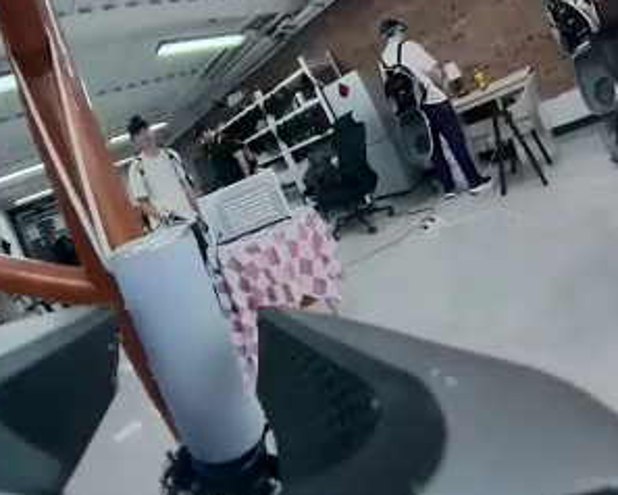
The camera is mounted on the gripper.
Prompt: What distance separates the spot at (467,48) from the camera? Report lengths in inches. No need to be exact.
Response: Approximately 120 in.

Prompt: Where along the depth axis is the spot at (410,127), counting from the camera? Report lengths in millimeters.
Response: The depth is 2773 mm.

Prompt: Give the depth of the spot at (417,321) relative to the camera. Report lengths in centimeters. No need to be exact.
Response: I'd estimate 176 cm.

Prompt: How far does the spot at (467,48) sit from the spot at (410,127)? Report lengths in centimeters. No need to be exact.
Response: About 133 cm apart.

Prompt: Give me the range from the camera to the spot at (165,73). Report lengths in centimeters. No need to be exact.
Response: About 379 cm.

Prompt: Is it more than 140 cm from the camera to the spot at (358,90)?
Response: yes

